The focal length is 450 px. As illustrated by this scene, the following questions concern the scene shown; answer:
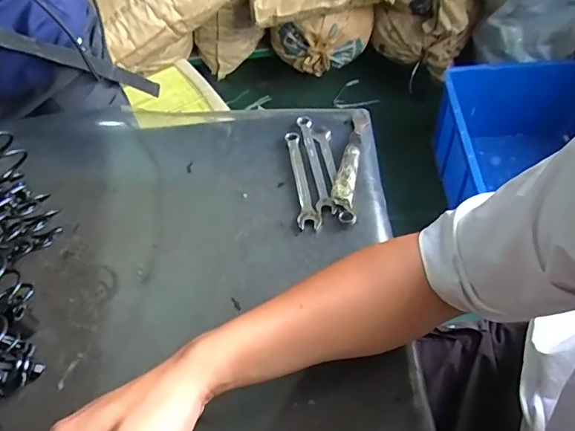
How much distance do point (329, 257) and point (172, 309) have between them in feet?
0.58

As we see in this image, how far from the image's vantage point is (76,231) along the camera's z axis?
550 mm

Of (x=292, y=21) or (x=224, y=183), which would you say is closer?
(x=224, y=183)

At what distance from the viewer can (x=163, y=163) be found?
1.944 ft

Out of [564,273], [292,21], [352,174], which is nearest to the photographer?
[564,273]

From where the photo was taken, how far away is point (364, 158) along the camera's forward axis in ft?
1.88

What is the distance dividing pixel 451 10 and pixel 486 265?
127.5cm

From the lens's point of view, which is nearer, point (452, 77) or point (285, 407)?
point (285, 407)

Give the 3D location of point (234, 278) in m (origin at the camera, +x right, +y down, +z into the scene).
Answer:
(-0.058, 0.069, 0.489)

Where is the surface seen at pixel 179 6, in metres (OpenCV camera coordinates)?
(-0.336, -0.650, 1.387)

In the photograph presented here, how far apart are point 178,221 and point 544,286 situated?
38.5cm

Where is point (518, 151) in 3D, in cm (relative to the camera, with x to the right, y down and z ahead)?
(73.2, -20.4, 141.5)

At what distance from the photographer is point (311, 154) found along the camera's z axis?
0.58m

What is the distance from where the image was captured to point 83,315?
47.8 cm

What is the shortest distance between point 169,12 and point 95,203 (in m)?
1.05

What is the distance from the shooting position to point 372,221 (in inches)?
20.11

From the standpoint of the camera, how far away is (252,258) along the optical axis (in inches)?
19.68

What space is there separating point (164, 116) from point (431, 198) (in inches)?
48.54

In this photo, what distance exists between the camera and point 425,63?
1.51 metres

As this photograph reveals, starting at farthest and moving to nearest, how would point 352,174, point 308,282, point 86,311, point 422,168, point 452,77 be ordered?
1. point 422,168
2. point 452,77
3. point 352,174
4. point 86,311
5. point 308,282

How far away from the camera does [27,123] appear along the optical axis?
0.63 m

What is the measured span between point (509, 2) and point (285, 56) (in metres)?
0.72

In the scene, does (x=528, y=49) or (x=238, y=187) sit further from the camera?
(x=528, y=49)
